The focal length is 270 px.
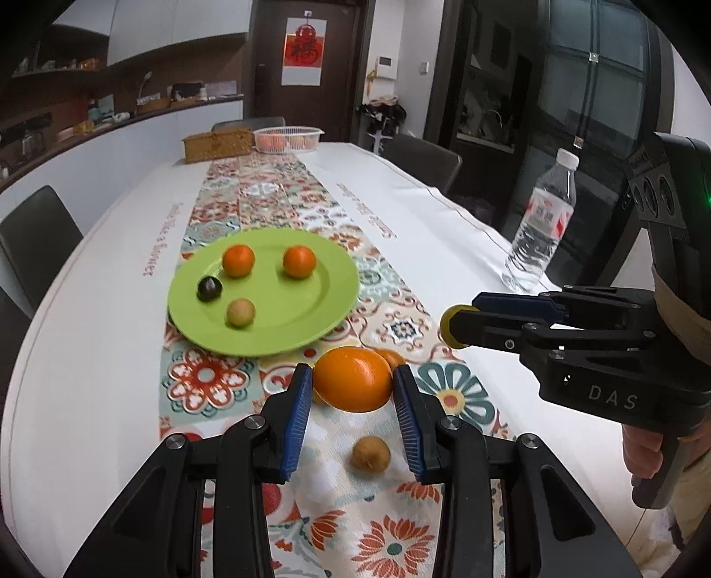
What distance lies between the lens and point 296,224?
43.1cm

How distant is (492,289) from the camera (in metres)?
0.357

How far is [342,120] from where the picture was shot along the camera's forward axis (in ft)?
6.783

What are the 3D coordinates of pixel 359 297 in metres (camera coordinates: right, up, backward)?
(0.008, 0.006, -0.314)

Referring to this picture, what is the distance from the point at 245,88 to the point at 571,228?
2.279 m

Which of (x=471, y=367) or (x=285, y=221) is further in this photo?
(x=285, y=221)

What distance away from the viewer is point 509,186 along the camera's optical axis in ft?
4.092

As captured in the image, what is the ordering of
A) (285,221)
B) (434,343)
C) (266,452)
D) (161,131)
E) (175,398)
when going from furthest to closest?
(161,131)
(285,221)
(434,343)
(175,398)
(266,452)

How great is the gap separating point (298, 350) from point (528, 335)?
196 millimetres

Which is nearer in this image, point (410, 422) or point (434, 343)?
point (410, 422)

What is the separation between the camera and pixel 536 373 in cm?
8.8

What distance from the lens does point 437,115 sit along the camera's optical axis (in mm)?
1537

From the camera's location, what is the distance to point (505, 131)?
2.296 m

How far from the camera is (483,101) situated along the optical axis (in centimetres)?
201.9

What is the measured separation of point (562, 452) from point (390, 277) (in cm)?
29.3

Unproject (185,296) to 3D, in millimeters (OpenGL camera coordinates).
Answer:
(-183, 6, -259)

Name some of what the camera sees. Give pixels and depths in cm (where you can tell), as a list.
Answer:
- basket [288,139]: 81.0 cm
- small tan fruit [371,452]: 16.2 cm
- yellow-green fruit [445,331]: 15.2 cm
- water bottle [540,231]
- green plate [289,316]: 27.3 cm

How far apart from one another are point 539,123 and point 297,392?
1593 millimetres
